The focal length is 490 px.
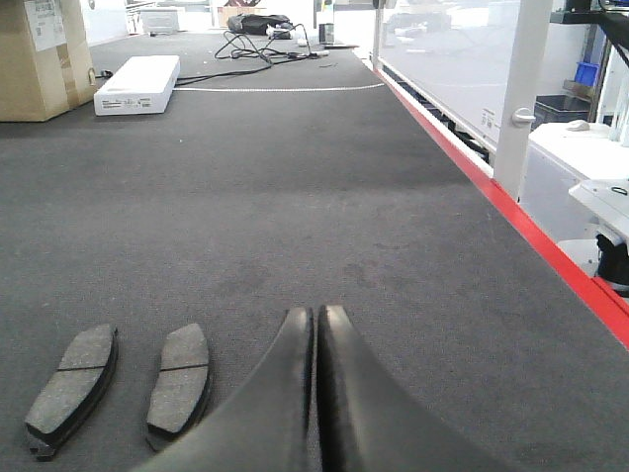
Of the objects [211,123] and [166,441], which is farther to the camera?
[211,123]

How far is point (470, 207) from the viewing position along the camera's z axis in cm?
60.6

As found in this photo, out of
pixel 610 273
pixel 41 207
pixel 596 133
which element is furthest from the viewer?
pixel 596 133

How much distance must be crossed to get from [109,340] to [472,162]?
59.3 cm

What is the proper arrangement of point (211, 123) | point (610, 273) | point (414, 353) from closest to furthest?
point (414, 353) → point (211, 123) → point (610, 273)

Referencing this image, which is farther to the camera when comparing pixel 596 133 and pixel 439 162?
pixel 596 133

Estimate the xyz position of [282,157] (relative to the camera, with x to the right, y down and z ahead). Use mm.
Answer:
(-52, -127, 785)

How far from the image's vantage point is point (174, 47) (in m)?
2.191

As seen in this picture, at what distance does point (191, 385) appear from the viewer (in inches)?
12.77

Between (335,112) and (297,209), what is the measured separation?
522 millimetres

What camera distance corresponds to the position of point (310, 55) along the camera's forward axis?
1.894 metres

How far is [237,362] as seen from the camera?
363 mm

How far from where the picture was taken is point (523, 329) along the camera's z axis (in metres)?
0.396

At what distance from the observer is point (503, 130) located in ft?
2.192

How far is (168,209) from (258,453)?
570mm

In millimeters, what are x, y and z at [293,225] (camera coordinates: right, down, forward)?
(-25, -13, 565)

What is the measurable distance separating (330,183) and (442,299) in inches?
11.67

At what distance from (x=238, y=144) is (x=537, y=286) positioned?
56.5cm

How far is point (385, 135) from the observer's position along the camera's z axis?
90.2 centimetres

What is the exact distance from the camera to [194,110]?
109.3 cm

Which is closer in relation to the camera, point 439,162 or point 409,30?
point 439,162

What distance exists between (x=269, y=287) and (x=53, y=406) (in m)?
0.193

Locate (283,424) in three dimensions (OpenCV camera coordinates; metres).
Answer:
(-0.005, 0.028, 0.073)
